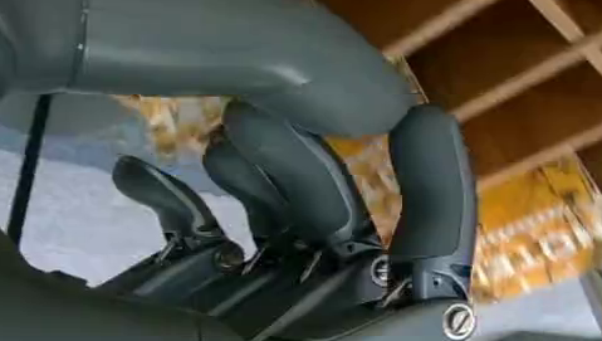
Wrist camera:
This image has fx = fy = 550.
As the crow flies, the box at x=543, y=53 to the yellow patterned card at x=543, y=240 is 6.8 centimetres.
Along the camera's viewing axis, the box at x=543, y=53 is 16.0 centimetres out.
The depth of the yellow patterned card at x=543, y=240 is 18.7 centimetres.
